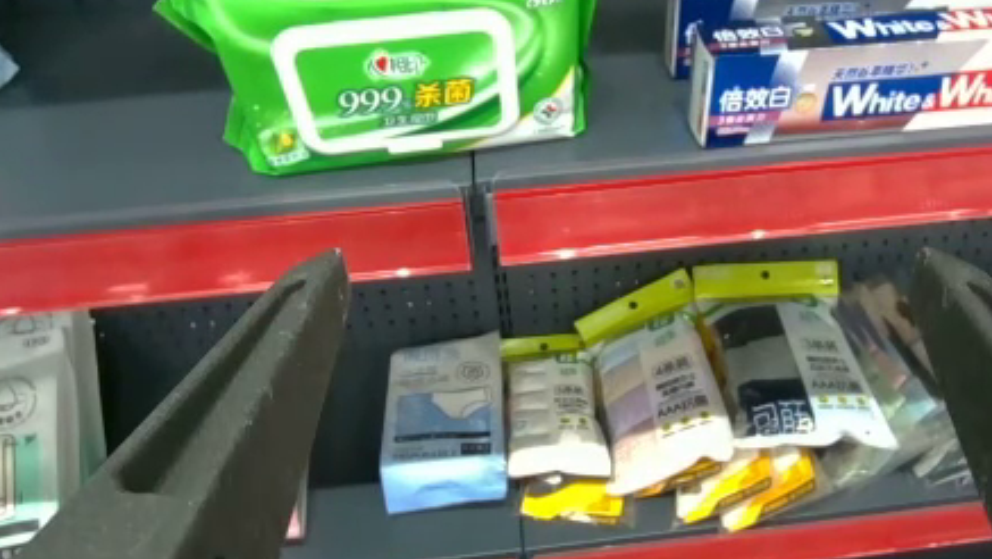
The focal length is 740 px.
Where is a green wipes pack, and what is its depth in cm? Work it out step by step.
Position in the image: (396, 42)
Endpoints: (222, 67), (586, 29)
Apparent size = √((586 - 222)² + (67 - 29)²) = 366 px
Actual size ≈ 18.6 cm
Depth = focal length · actual size / apparent size = 740 · 18.6 / 366 = 37.6 cm
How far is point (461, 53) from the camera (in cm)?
38.0
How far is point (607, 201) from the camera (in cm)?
42.4
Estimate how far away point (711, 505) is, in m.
0.77
